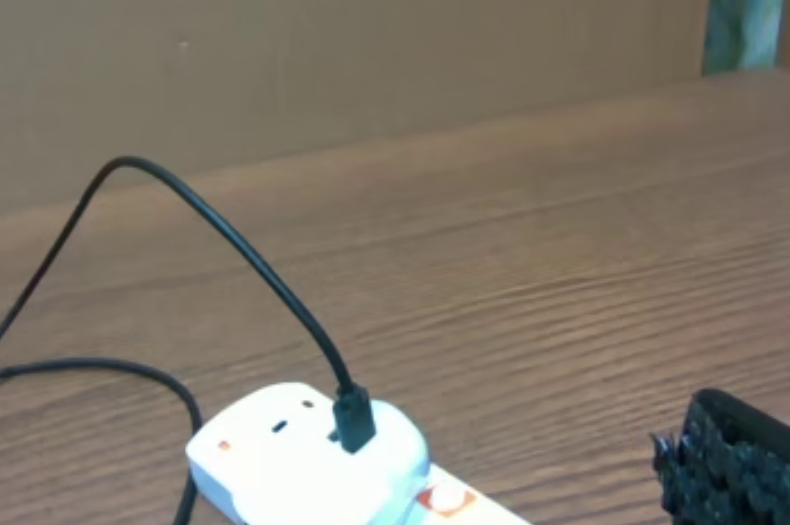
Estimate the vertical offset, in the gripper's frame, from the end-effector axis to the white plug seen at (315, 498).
13.8 centimeters down
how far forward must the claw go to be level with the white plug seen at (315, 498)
10.6 centimeters
